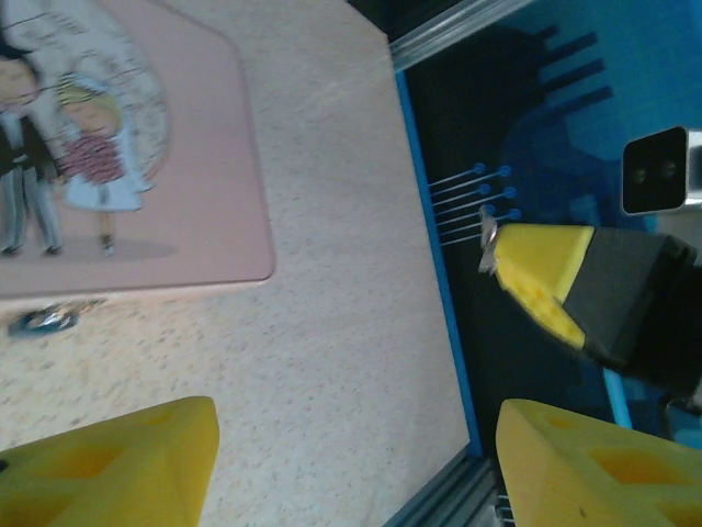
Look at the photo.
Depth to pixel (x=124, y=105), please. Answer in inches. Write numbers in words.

Nine inches

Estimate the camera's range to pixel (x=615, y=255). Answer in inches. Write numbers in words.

Seven inches

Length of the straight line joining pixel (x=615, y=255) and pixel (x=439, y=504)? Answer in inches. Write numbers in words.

Nineteen inches

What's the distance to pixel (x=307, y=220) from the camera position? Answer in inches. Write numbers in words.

Eighteen inches

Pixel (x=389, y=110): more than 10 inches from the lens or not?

Yes

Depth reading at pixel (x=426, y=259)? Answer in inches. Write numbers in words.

Twenty-seven inches

